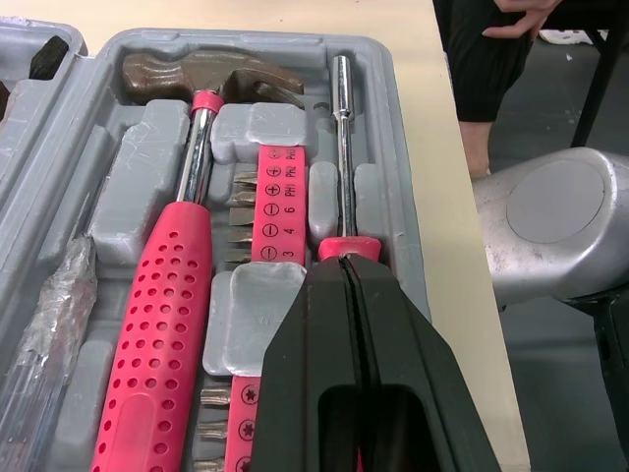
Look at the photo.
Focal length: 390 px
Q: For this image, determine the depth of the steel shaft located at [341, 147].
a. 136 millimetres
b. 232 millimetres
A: a. 136 millimetres
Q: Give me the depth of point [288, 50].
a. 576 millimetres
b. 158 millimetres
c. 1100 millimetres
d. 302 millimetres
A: b. 158 millimetres
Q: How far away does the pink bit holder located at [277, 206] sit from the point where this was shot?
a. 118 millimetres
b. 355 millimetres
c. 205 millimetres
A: a. 118 millimetres
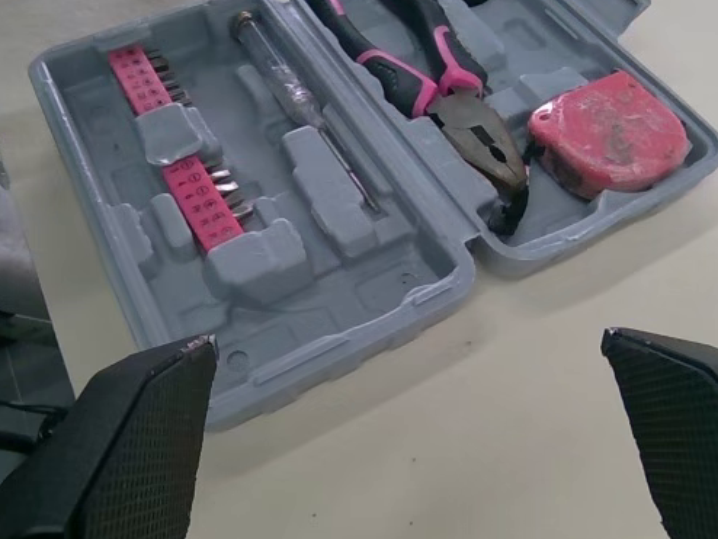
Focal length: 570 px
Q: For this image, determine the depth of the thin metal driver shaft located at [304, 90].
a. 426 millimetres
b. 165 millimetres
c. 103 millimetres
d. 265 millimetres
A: d. 265 millimetres
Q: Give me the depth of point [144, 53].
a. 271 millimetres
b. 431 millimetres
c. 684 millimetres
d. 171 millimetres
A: a. 271 millimetres
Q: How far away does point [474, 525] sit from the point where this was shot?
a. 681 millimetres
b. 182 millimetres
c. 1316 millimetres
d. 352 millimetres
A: b. 182 millimetres
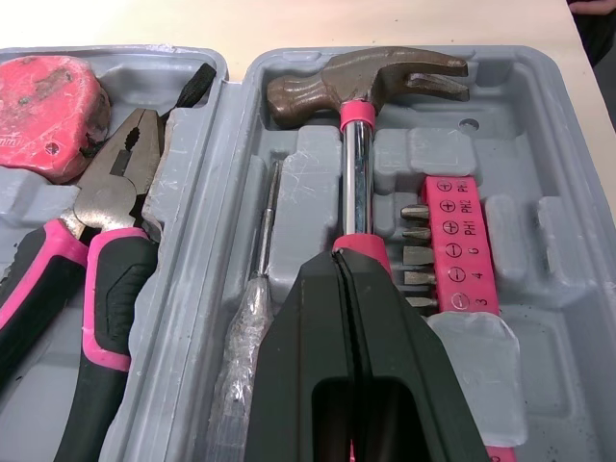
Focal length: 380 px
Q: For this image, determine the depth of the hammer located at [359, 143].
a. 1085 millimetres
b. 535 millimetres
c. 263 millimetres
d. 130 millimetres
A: d. 130 millimetres
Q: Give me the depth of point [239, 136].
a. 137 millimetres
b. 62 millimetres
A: a. 137 millimetres
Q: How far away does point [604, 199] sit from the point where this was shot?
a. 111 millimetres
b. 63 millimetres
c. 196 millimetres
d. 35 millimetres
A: a. 111 millimetres
